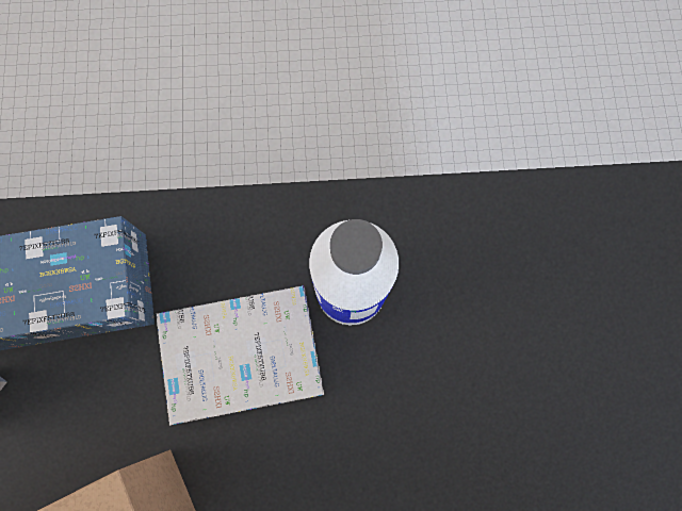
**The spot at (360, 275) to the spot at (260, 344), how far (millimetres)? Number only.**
148

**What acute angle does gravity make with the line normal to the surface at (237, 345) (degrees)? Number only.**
0

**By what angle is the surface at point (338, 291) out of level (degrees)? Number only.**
64

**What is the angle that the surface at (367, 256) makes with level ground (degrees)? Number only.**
0

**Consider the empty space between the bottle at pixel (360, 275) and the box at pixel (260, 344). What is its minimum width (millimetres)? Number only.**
9

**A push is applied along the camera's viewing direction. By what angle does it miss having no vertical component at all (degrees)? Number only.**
77

